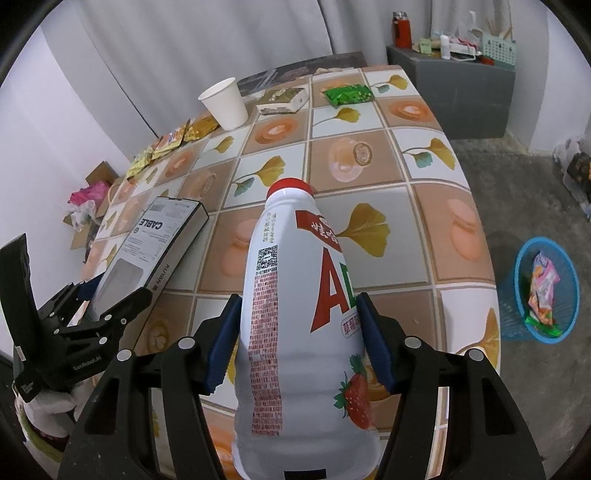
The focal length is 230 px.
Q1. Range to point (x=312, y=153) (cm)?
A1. 24.4 centimetres

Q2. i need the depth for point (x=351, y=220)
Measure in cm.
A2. 18.0 centimetres

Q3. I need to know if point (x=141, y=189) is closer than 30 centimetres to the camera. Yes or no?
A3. no

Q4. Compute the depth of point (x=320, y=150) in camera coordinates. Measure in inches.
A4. 9.6 inches

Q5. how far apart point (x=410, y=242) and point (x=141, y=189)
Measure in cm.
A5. 47.6 centimetres

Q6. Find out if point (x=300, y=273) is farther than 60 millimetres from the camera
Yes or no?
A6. yes

